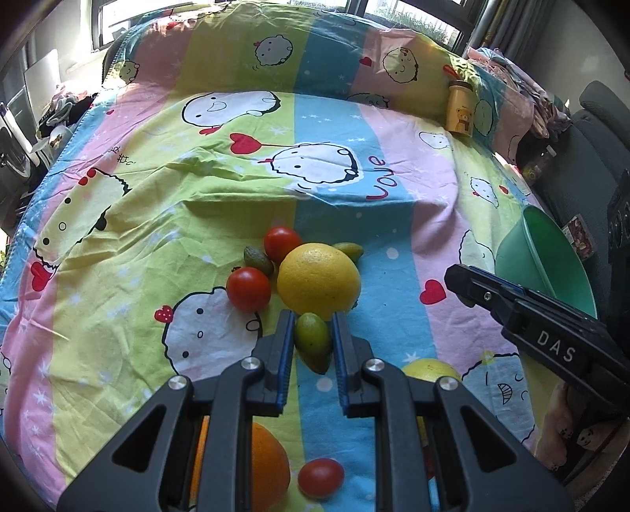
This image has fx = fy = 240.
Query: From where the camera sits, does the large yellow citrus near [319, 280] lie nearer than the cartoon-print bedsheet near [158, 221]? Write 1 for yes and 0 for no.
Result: 1
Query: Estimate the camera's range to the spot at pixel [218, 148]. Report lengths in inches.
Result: approx. 9.4 inches
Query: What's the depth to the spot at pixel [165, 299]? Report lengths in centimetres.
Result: approx. 13.5 centimetres
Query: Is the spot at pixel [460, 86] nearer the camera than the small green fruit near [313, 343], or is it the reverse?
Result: the small green fruit near [313, 343]
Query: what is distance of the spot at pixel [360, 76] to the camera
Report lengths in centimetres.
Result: approx. 39.9 centimetres
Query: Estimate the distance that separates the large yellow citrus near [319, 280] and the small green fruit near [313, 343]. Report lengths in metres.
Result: approx. 0.045 metres
